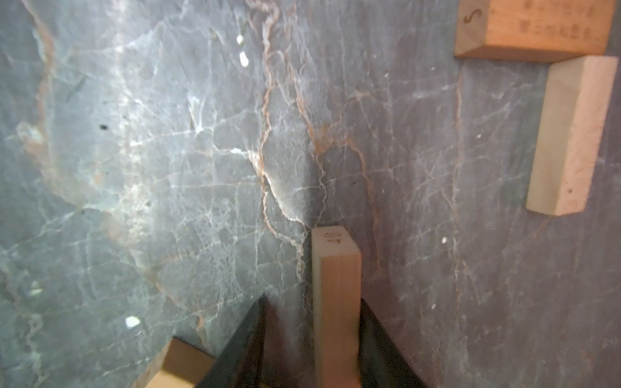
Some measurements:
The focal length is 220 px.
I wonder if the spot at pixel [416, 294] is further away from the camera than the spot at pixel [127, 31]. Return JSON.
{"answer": true}

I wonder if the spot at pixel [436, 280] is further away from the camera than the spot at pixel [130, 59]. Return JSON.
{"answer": true}

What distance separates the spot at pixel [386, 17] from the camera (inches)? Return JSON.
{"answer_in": 3.5}

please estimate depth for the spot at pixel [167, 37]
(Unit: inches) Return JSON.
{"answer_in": 2.8}

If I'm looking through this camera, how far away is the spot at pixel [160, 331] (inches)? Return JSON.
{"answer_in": 3.4}

